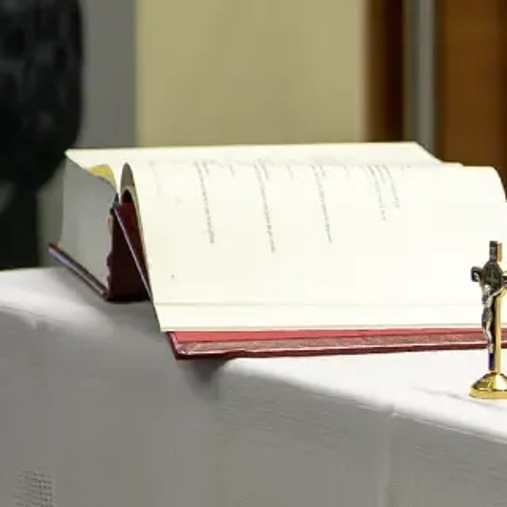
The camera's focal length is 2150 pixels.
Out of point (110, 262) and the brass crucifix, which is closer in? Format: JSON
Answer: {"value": "brass crucifix"}
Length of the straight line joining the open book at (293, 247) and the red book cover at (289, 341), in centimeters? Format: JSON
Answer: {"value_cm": 12}
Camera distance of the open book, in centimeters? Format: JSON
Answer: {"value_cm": 171}
